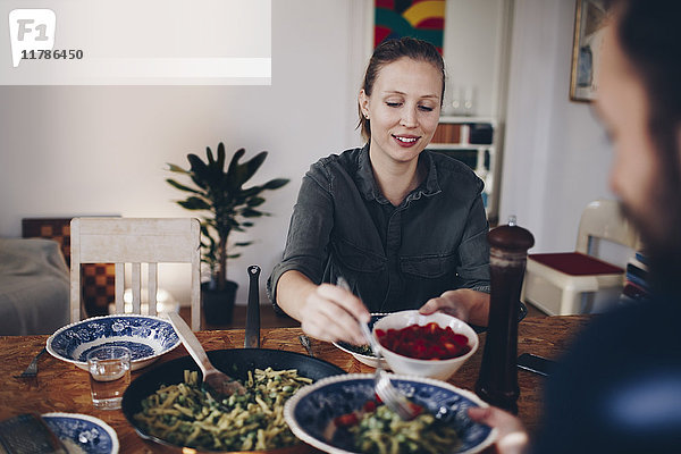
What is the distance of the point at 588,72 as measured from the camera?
3.83 meters

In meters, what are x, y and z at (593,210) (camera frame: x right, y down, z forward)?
(1.53, -0.10, 3.63)

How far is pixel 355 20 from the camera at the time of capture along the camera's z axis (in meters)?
4.01

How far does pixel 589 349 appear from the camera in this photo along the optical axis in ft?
1.61

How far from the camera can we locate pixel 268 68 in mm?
3945

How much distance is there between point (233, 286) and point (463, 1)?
3288mm

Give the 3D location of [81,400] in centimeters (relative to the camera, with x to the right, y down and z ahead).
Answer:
(-48, 32, 111)

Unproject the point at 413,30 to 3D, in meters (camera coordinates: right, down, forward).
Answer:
(0.58, -1.57, 4.77)

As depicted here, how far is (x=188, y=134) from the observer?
3936 mm

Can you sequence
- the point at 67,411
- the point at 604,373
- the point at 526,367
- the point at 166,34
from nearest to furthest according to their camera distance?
the point at 604,373 < the point at 67,411 < the point at 526,367 < the point at 166,34

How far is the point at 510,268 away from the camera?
1035 millimetres

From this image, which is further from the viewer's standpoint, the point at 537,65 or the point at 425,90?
the point at 537,65

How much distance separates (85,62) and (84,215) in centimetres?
97

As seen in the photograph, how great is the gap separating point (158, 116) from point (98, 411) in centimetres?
310

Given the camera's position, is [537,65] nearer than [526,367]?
No

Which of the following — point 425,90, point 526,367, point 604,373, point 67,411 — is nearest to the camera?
point 604,373

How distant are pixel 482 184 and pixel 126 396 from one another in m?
1.24

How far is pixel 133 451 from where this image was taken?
36.9 inches

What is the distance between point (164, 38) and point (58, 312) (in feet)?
6.11

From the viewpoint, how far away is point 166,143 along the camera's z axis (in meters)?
3.92

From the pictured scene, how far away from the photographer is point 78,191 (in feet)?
12.8

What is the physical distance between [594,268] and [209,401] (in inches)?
111

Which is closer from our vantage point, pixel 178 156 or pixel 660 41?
pixel 660 41
